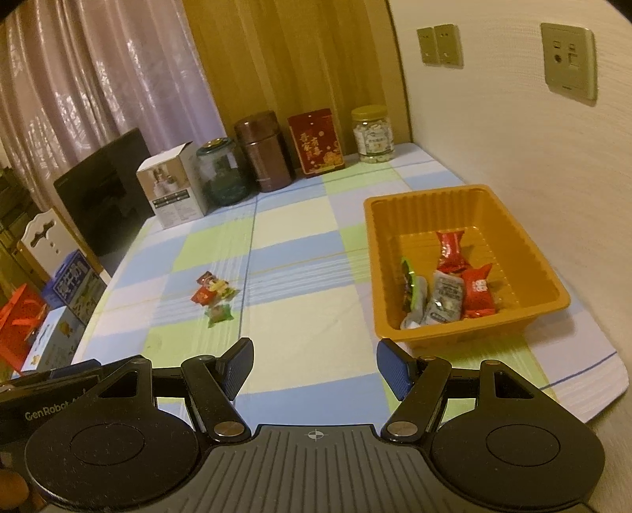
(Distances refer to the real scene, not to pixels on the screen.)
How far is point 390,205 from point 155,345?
443 millimetres

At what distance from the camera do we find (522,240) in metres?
0.31

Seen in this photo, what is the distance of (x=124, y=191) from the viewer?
2.744 ft

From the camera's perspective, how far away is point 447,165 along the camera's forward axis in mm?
623

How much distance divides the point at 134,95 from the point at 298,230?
152.7 cm

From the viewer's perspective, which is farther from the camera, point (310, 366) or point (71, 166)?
point (71, 166)

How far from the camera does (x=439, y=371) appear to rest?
0.08 m

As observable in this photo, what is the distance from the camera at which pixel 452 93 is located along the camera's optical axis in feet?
1.56

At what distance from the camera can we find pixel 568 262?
0.30 m

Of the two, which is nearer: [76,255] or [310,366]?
[310,366]

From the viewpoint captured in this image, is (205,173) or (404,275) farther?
(205,173)

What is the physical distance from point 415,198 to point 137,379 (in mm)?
455

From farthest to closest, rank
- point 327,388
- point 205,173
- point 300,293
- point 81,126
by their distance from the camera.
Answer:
point 81,126 → point 205,173 → point 300,293 → point 327,388

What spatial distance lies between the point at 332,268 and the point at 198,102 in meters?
1.44

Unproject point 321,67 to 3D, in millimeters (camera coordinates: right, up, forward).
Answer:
(20, 536, 637)

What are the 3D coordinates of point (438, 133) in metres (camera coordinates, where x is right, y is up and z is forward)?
(0.300, 0.338, 0.616)

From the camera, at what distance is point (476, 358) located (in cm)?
28.5

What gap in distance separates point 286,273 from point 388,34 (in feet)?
2.25

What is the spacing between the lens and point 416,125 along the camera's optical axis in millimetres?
730

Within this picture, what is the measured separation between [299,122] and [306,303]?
46.1 centimetres

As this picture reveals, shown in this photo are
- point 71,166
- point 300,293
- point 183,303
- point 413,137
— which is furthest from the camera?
point 71,166

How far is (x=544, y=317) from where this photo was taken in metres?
0.29

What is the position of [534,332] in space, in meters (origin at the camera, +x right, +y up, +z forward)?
(0.264, -0.072, 0.279)
